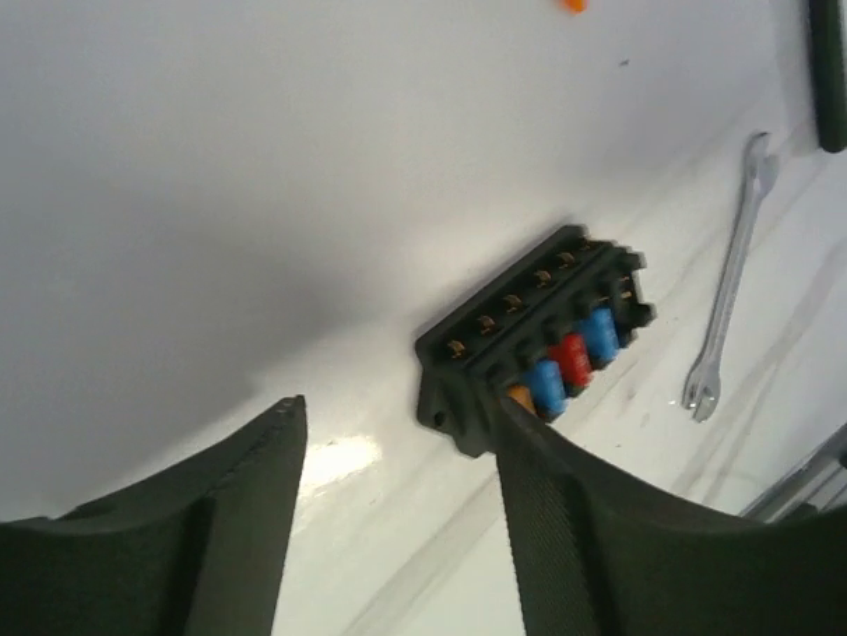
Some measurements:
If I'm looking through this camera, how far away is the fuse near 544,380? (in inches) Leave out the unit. 7.4
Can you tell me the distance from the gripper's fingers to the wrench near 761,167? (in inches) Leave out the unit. 11.8
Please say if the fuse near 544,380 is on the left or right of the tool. right
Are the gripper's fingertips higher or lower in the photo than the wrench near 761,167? lower
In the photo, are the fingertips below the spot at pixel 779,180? yes
